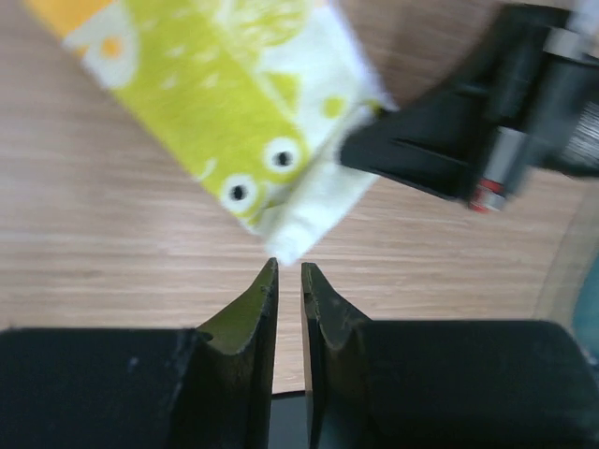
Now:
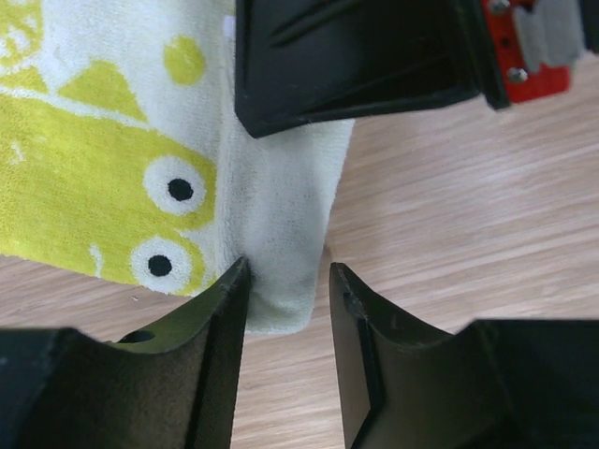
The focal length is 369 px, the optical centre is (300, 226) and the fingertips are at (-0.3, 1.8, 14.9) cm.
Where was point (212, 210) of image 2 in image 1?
[289, 179]
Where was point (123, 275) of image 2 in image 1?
[214, 186]
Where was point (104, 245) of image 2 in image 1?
[218, 162]
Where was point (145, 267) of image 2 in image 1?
[230, 189]
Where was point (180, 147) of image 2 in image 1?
[300, 140]
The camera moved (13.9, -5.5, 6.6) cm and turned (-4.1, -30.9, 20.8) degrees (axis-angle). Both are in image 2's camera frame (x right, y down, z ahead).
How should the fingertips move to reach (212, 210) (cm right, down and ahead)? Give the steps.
Match in image 1: (289, 179)
Lens distortion: small
With the camera's turn undone = (289, 179) rotated by (4.1, 30.9, -20.8) degrees = (477, 112)
Disparity in x = 477 − 212 = 265 px
Pixels from centre = 477 − 300 = 177 px
Depth = (focal length × move right − pixels from centre × move ahead) / disparity = (369 × 13.9 − 177 × 6.6) / 265 = (5129.1 − 1168.2) / 265 = 3960.9 / 265 = 14.9 cm
Right of the camera = (x − centre x) × depth / focal length = (212 − 300) × 14.9 / 369 = -3.6 cm
Down from the camera = (y − centre y) × depth / focal length = (210 − 226) × 14.9 / 369 = -0.6 cm
From the fingertips = (right, down, depth) − fingertips = (-3.6, -0.6, 14.9) − (-0.3, 1.8, 14.9) = (-3.3, -2.4, 0.0) cm
If I closed now, would that point be between the fingertips? no
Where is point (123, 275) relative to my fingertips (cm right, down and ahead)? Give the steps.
Match in image 1: (214, 186)
Lens distortion: small
With the camera's turn undone = (214, 186) rotated by (4.1, 30.9, -20.8) degrees = (400, 155)
Disparity in x = 400 − 123 = 277 px
Pixels from centre = 400 − 300 = 100 px
Depth = (focal length × move right − pixels from centre × move ahead) / disparity = (369 × 13.9 − 100 × 6.6) / 277 = (5129.1 − 660) / 277 = 4469.1 / 277 = 16.1 cm
Right of the camera = (x − centre x) × depth / focal length = (123 − 300) × 16.1 / 369 = -7.7 cm
Down from the camera = (y − centre y) × depth / focal length = (275 − 226) × 16.1 / 369 = 2.1 cm
From the fingertips = (right, down, depth) − fingertips = (-7.7, 2.1, 16.1) − (-0.3, 1.8, 14.9) = (-7.4, 0.3, 1.2) cm
If I closed now, would that point be between the fingertips? no
